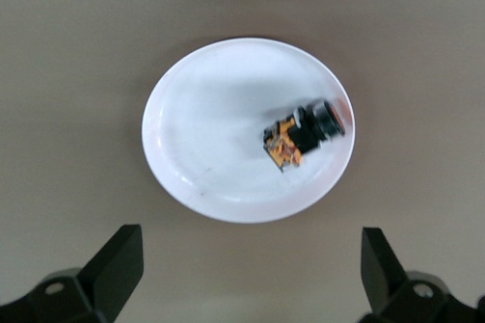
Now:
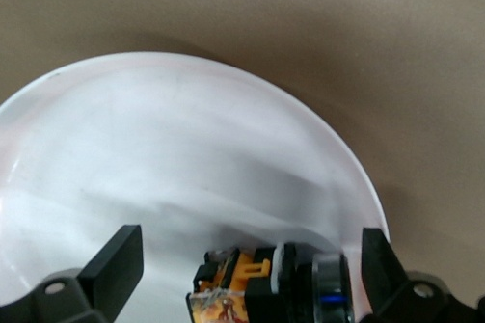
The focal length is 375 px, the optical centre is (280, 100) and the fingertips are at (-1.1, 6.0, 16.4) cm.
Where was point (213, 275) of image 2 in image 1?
[271, 135]
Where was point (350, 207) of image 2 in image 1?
[320, 79]
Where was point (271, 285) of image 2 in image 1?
[297, 125]
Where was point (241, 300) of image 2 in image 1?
[287, 137]
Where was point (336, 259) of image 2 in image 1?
[322, 105]
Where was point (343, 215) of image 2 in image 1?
[318, 83]
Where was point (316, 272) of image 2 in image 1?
[316, 113]
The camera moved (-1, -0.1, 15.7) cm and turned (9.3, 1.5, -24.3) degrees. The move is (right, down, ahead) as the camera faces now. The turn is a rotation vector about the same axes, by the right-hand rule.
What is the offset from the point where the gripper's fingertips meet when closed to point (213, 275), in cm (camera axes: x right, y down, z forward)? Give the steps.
In image 1: (271, 135)
Lens distortion: small
With the camera's turn undone = (271, 135) rotated by (-9.3, -1.5, 24.3) degrees = (234, 187)
Shift in y = 187 - 275 = -88 px
Pixels from centre = 187 - 100 = 87 px
Depth = (focal length * move down - pixels from centre * move ahead) / shift = (375 * (-0.1) - 87 * 15.7) / (-88) = (-37.5 - 1365.9) / (-88) = -1403.4 / (-88) = 15.9 cm
Right of the camera = (x - centre x) * depth / focal length = (213 - 280) * 15.9 / 375 = -2.8 cm
Down from the camera = (y - centre y) * depth / focal length = (275 - 100) * 15.9 / 375 = 7.4 cm
Offset = (right, down, depth) - fingertips = (-2.8, 7.4, 15.9) - (-1.1, 6.0, 16.4) = (-1.7, 1.4, -0.5) cm
Is that point where the fingertips would close? maybe
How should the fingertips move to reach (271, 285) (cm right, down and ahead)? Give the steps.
In image 1: (297, 125)
Lens distortion: small
With the camera's turn undone = (297, 125) rotated by (-9.3, -1.5, 24.3) degrees = (263, 188)
Shift in y = 188 - 285 = -97 px
Pixels from centre = 188 - 100 = 88 px
Depth = (focal length * move down - pixels from centre * move ahead) / shift = (375 * (-0.1) - 88 * 15.7) / (-97) = (-37.5 - 1381.6) / (-97) = -1419.1 / (-97) = 14.6 cm
Right of the camera = (x - centre x) * depth / focal length = (271 - 280) * 14.6 / 375 = -0.4 cm
Down from the camera = (y - centre y) * depth / focal length = (285 - 100) * 14.6 / 375 = 7.2 cm
Offset = (right, down, depth) - fingertips = (-0.4, 7.2, 14.6) - (-1.1, 6.0, 16.4) = (0.7, 1.2, -1.8) cm
Is that point where the fingertips would close? maybe
